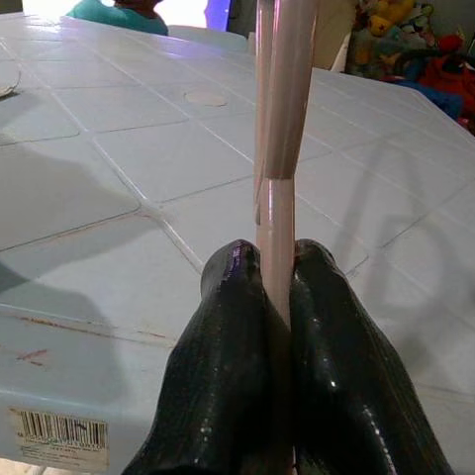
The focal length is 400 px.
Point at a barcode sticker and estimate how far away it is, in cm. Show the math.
Position in the image: (58, 429)
Edge pixels: (17, 434), (108, 449)
Size in the image = √((108 - 17)² + (449 - 434)²) = 92 px
Actual size ≈ 3.1 cm
Depth = focal length · actual size / size in the image = 400 · 3.1 / 92 = 13.5 cm
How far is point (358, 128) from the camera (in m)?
0.496
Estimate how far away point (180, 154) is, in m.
0.305
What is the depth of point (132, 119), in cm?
35.2
